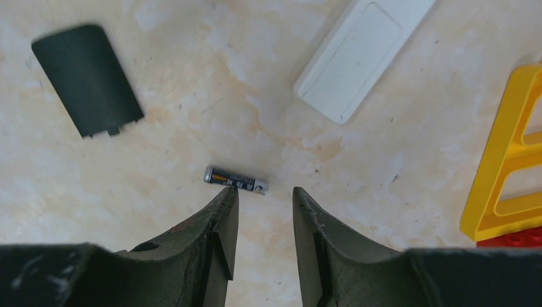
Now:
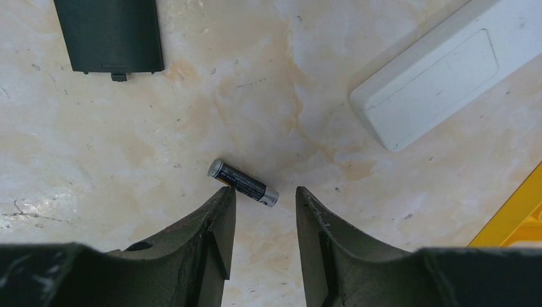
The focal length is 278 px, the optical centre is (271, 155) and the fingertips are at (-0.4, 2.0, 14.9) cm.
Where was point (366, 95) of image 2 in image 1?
[298, 85]
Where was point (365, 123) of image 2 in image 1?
[312, 107]
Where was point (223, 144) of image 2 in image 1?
[208, 160]
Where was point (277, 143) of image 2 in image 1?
[250, 147]
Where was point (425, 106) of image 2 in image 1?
[351, 77]
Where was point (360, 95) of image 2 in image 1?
[296, 87]
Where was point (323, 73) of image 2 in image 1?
[264, 79]
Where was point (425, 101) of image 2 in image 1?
[349, 73]
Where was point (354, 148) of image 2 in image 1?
[317, 132]
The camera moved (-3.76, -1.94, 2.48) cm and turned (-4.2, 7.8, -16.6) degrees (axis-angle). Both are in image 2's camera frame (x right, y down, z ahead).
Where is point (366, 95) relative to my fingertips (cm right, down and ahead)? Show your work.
Same point in image 1: (298, 85)
Lens distortion: small
Without the rotation = (298, 85) rotated by (4.2, -7.8, 16.6) degrees = (283, 69)
Shift in x = 283 - 366 = -83 px
Pixels from centre = 283 - 271 = 12 px
Depth = (focal length × move right - pixels from centre × move ahead) / shift = (278 × (-3.76) - 12 × 2.48) / (-83) = (-1045.28 - 29.76) / (-83) = -1075.04 / (-83) = 13.0 cm
Right of the camera = (x - centre x) × depth / focal length = (366 - 271) × 13.0 / 278 = 4.4 cm
Down from the camera = (y - centre y) × depth / focal length = (95 - 155) × 13.0 / 278 = -2.8 cm
Offset = (right, down, depth) - fingertips = (4.4, -2.8, 13.0) - (-0.4, 2.0, 14.9) = (4.8, -4.8, -1.9) cm
Between the fingers? no
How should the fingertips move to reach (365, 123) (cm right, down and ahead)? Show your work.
Same point in image 1: (312, 107)
Lens distortion: small
Without the rotation = (312, 107) rotated by (4.2, -7.8, 16.6) degrees = (290, 95)
Shift in x = 290 - 365 = -75 px
Pixels from centre = 290 - 271 = 19 px
Depth = (focal length × move right - pixels from centre × move ahead) / shift = (278 × (-3.76) - 19 × 2.48) / (-75) = (-1045.28 - 47.12) / (-75) = -1092.4 / (-75) = 14.6 cm
Right of the camera = (x - centre x) × depth / focal length = (365 - 271) × 14.6 / 278 = 4.9 cm
Down from the camera = (y - centre y) × depth / focal length = (123 - 155) × 14.6 / 278 = -1.7 cm
Offset = (right, down, depth) - fingertips = (4.9, -1.7, 14.6) - (-0.4, 2.0, 14.9) = (5.3, -3.7, -0.3) cm
Between the fingers? no
